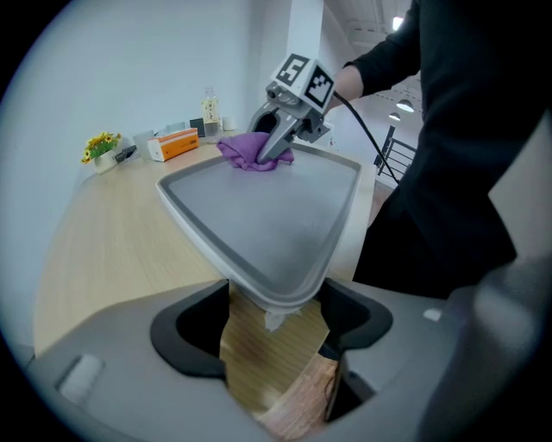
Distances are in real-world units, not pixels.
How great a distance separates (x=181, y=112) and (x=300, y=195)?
0.95 m

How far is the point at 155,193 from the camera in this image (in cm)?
19.1

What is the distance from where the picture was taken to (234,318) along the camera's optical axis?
0.269 feet

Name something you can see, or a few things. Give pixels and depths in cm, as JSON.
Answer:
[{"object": "cloth", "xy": [249, 149], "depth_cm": 20.3}]

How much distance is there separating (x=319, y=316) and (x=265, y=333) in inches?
1.76

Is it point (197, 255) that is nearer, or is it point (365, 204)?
point (197, 255)

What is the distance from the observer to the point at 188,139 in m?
0.36

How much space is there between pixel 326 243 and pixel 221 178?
7.59 inches

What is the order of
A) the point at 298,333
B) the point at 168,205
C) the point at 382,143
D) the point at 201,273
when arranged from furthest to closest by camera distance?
the point at 382,143, the point at 168,205, the point at 201,273, the point at 298,333

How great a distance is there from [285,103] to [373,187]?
0.27 metres

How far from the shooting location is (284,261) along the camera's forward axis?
0.368ft

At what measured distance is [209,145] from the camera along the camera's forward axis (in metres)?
0.44

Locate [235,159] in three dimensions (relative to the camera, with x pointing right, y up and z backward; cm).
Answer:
(-7.3, 10.9, -22.2)

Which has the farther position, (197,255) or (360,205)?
(360,205)

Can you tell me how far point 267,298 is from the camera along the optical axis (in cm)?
6.9

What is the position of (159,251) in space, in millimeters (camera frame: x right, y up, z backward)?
(-128, -37, -114)

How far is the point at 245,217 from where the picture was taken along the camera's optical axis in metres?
0.15

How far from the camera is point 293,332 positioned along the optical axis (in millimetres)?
78
